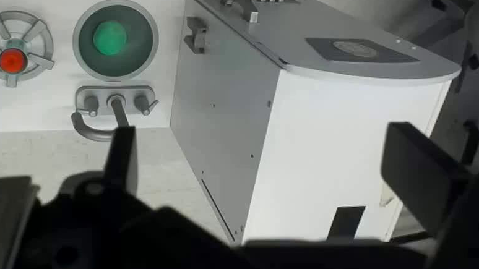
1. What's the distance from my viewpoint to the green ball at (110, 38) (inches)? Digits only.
33.9
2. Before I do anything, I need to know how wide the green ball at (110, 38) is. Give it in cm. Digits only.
6.4
